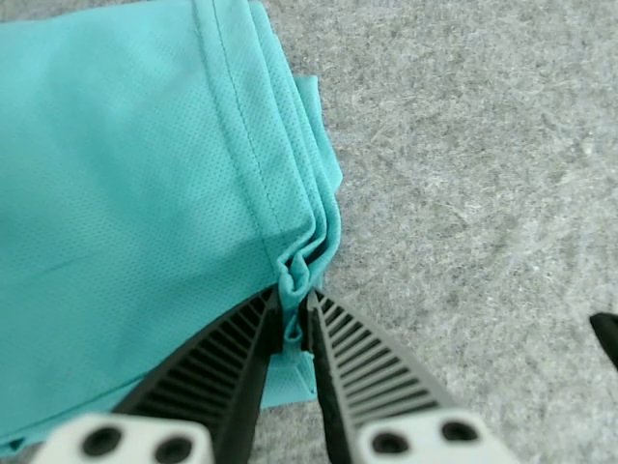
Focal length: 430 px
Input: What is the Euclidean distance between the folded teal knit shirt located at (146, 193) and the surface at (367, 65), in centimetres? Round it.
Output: About 10 cm, straight-line.
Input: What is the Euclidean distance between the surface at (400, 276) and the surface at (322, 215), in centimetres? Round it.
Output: About 5 cm, straight-line.
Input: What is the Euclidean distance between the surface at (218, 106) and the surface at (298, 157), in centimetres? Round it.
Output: About 3 cm, straight-line.
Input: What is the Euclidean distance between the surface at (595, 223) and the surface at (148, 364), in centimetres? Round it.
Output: About 19 cm, straight-line.
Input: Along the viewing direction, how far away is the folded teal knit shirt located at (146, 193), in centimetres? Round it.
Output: Its depth is about 15 cm.
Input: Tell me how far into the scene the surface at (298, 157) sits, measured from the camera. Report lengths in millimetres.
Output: Close to 152 mm.
